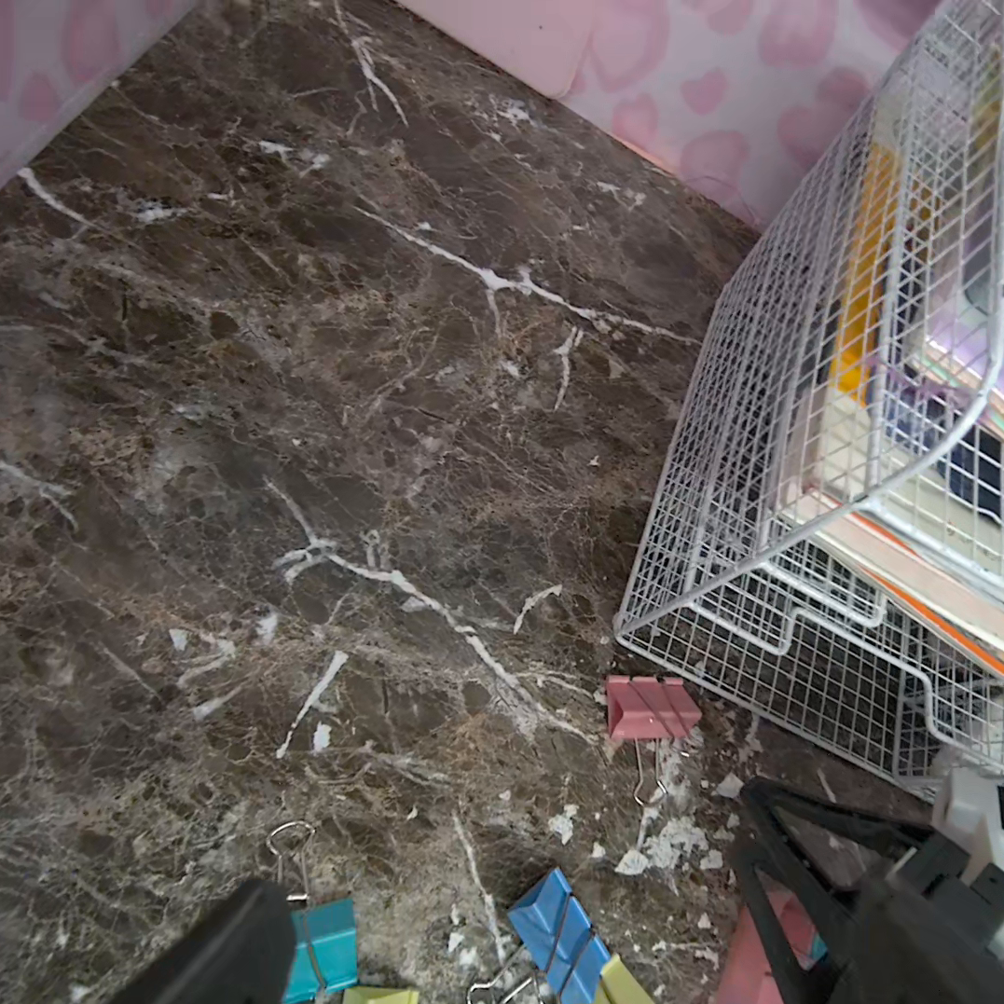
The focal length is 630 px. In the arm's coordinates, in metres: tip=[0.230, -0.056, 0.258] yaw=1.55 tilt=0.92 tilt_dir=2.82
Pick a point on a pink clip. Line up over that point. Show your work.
Pink clip: at (651, 708)
Where the gripper would land: (389, 860)
Error right in the picture ≈ 0.135 m
Error up in the picture ≈ 0.073 m
Picture right, in the arm's axes = (cos(yaw), sin(yaw)) = (cos(1.55), sin(1.55)) = (0.021, 1.000)
Picture up, in the arm's axes = (-sin(yaw), cos(yaw)) = (-1.000, 0.021)
Move = error right × picture right + error up × picture up = 0.135 × (0.021, 1.000) + 0.073 × (-1.000, 0.021) = (-0.070, 0.137) m
Target = tip + move = (0.230, -0.056) + (-0.070, 0.137) = (0.160, 0.081) m
Length of the move = √((-0.070)² + 0.137²) = 0.154 m
Lined up already (within 0.02 m)? 0.154 ≥ 0.02, so no
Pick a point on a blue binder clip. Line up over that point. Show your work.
Blue binder clip: at (322, 972)
Where the gripper would land: (389, 860)
Error right in the picture ≈ -0.025 m
Error up in the picture ≈ -0.042 m
Picture right, in the arm's axes = (cos(yaw), sin(yaw)) = (cos(1.55), sin(1.55)) = (0.021, 1.000)
Picture up, in the arm's axes = (-sin(yaw), cos(yaw)) = (-1.000, 0.021)
Move = error right × picture right + error up × picture up = -0.025 × (0.021, 1.000) + (-0.042) × (-1.000, 0.021) = (0.041, -0.026) m
Target = tip + move = (0.230, -0.056) + (0.041, -0.026) = (0.271, -0.082) m
Length of the move = √(0.041² + (-0.026)²) = 0.049 m
Lined up already (within 0.02 m)? 0.049 ≥ 0.02, so no
